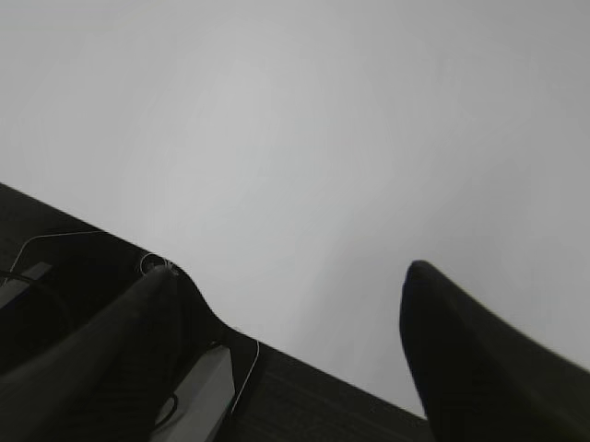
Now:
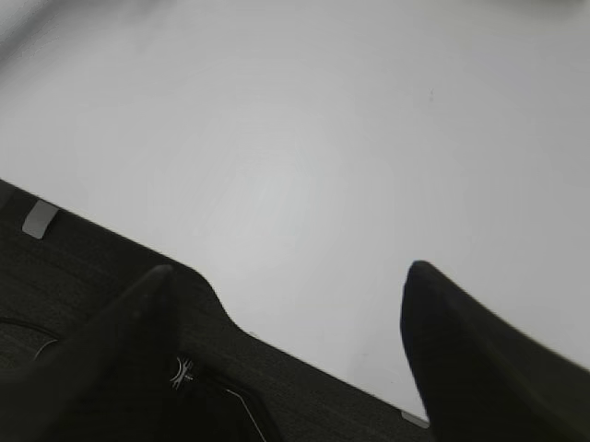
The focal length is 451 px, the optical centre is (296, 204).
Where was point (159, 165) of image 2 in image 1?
[126, 143]
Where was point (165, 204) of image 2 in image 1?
[137, 192]
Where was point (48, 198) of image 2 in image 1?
[4, 180]
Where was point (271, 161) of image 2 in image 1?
[254, 142]
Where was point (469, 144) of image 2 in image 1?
[475, 127]
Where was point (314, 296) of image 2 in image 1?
[299, 294]
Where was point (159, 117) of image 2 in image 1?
[119, 80]
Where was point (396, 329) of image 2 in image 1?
[378, 327]
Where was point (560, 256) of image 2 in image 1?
[548, 257]
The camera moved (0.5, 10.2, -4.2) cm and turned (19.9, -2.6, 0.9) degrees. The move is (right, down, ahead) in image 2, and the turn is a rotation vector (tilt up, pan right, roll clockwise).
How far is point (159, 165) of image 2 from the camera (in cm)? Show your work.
In image 1: (126, 143)
Lens distortion: small
Corrected for the turn = (126, 143) rotated by (-19.9, 2.6, -0.9) degrees = (147, 304)
Shift in y = 304 − 165 = 139 px
Pixels from centre = 304 − 204 = 100 px
Depth = (focal length × move down − pixels from centre × move ahead) / shift = (451 × 10.2 − 100 × (-4.2)) / 139 = (4600.2 − (-420)) / 139 = 5020.2 / 139 = 36.1 cm
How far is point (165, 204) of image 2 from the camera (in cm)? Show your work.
In image 1: (137, 192)
Lens distortion: small
Corrected for the turn = (137, 192) rotated by (-19.9, 2.6, -0.9) degrees = (153, 355)
Shift in y = 355 − 204 = 151 px
Pixels from centre = 355 − 204 = 151 px
Depth = (focal length × move down − pixels from centre × move ahead) / shift = (451 × 10.2 − 151 × (-4.2)) / 151 = (4600.2 − (-634.2)) / 151 = 5234.4 / 151 = 34.7 cm
